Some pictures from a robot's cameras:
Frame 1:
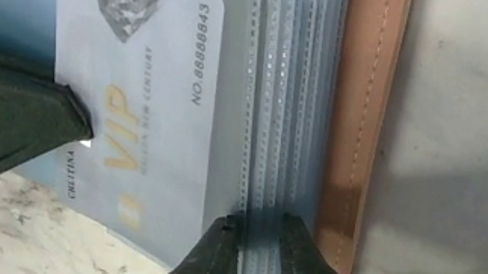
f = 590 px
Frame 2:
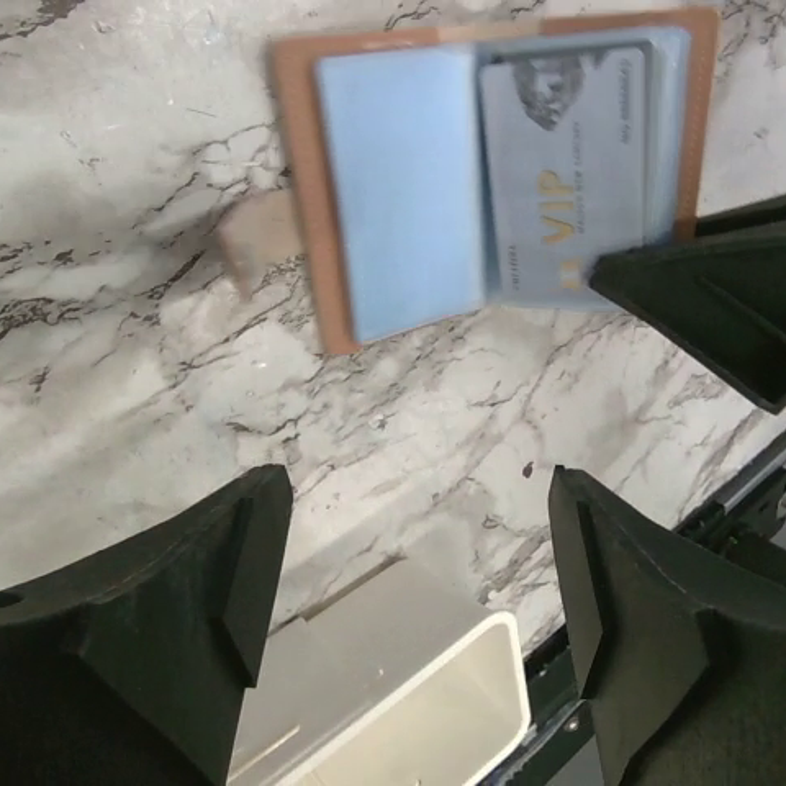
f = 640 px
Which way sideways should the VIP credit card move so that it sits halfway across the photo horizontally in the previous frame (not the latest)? right
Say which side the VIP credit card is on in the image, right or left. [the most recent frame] right
